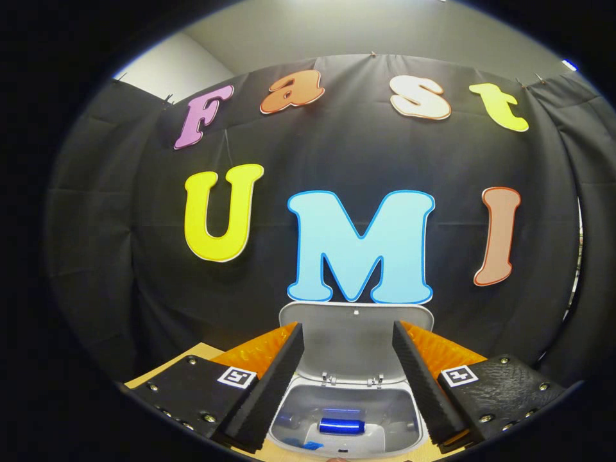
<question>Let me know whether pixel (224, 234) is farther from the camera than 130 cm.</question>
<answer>no</answer>
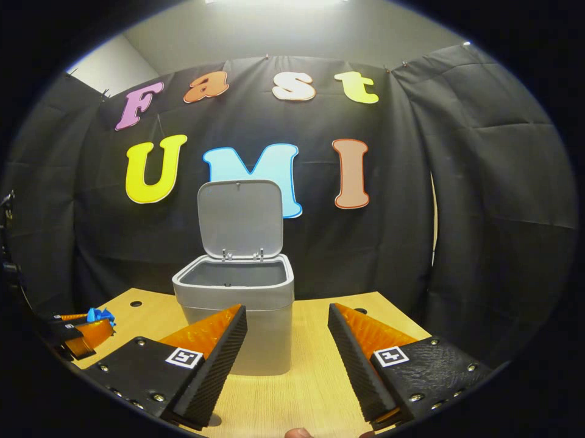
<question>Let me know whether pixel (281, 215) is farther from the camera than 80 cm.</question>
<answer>no</answer>
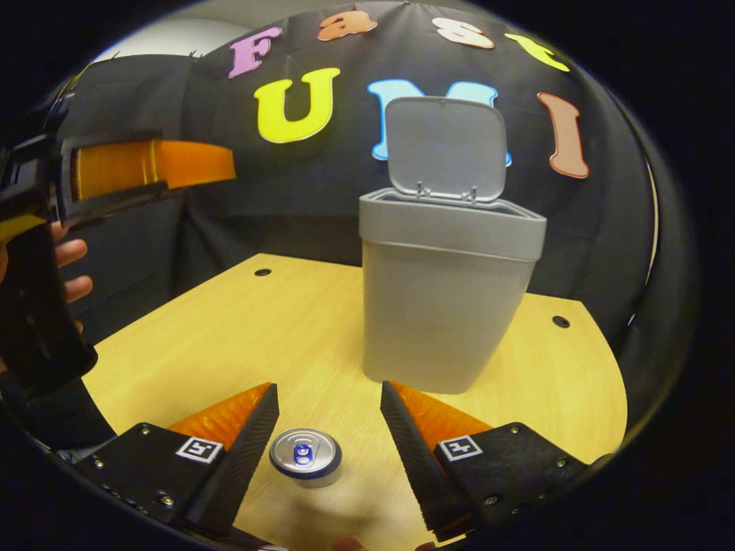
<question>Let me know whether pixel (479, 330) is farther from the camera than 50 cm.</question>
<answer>no</answer>
